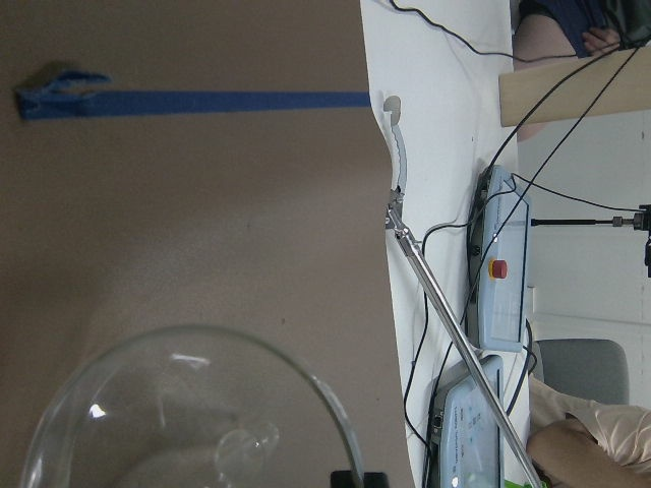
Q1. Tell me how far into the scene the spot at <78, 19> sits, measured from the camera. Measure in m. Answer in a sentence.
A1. From where the picture was taken, the spot at <78, 19> is about 0.174 meters away.

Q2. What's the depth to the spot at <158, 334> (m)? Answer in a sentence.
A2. Measured from the camera, the spot at <158, 334> is 0.201 meters away.

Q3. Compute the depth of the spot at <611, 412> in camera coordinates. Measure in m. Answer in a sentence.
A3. The camera depth at the spot at <611, 412> is 1.276 meters.

